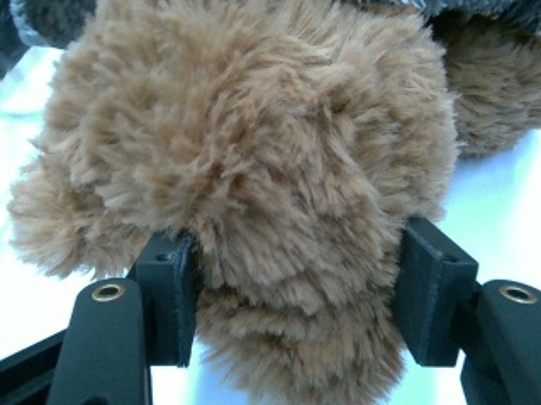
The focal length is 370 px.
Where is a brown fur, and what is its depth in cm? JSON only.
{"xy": [253, 151], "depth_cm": 7.7}
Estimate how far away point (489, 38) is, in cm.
13.9
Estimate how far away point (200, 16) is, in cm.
8.4
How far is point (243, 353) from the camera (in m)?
0.091
